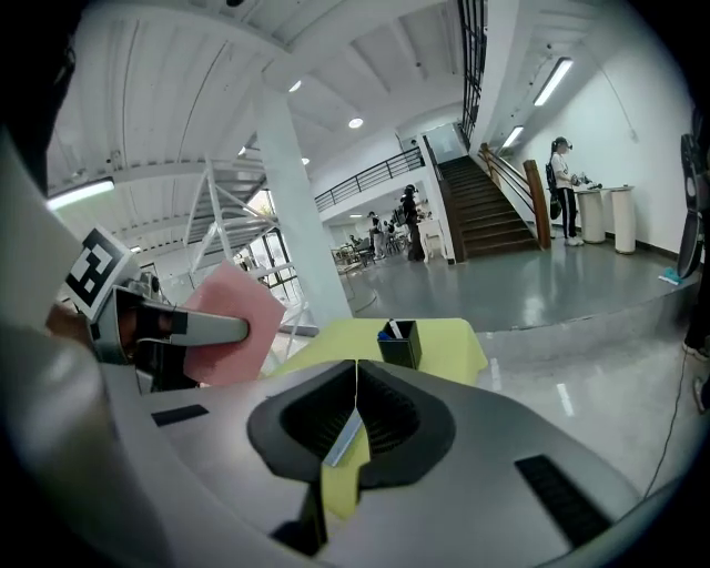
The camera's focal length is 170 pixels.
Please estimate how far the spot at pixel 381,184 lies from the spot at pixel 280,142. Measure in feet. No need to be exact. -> ~17ft
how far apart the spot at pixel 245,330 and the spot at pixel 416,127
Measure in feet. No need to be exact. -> ~22ft
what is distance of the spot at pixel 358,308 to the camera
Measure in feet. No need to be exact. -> ~7ft
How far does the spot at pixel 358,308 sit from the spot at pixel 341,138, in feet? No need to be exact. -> ~20ft
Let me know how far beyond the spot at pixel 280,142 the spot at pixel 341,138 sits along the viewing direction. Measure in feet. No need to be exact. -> ~13ft
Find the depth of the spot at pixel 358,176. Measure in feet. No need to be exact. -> ~19ft
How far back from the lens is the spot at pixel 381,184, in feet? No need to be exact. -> ~17ft
